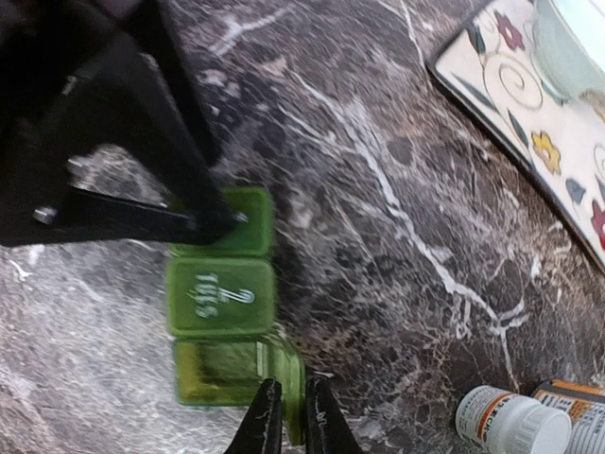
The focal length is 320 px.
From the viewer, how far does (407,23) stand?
0.192m

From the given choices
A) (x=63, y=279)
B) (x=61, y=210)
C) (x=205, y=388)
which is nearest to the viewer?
(x=61, y=210)

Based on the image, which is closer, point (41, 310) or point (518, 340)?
point (41, 310)

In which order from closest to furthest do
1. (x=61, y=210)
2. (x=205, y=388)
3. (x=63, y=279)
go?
(x=61, y=210) → (x=205, y=388) → (x=63, y=279)

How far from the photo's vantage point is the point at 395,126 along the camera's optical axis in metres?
0.169

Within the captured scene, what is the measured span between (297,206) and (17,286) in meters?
0.157

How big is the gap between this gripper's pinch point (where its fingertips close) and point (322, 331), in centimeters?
5.0

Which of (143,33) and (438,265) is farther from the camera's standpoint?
(438,265)

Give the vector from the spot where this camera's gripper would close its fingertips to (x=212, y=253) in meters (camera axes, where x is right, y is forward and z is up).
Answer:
(-0.031, 0.024, 0.042)

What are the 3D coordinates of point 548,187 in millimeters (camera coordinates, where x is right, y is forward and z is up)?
(156, 155, 24)

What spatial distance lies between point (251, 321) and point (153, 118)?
76 mm

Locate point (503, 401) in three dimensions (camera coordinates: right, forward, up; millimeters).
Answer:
(98, 115, -81)

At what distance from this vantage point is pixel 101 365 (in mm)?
126

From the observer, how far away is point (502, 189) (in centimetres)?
17.0

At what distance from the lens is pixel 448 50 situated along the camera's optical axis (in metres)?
0.167

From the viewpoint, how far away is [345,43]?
179 millimetres

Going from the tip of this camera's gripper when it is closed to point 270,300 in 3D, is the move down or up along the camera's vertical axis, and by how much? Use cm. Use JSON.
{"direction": "up", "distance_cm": 2.6}

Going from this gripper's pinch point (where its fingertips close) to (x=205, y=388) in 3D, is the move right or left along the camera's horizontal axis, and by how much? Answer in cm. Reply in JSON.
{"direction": "left", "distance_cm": 3.4}

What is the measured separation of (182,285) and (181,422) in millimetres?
74

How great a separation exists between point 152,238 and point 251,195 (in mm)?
43

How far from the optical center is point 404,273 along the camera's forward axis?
0.152 m

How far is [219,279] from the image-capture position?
11.1 cm

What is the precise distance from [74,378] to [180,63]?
0.151 metres

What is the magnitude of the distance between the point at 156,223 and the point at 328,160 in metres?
0.093

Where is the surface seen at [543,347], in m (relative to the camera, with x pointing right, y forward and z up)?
(0.157, 0.152, -0.075)

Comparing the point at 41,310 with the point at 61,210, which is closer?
the point at 61,210

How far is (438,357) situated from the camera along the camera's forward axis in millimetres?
145
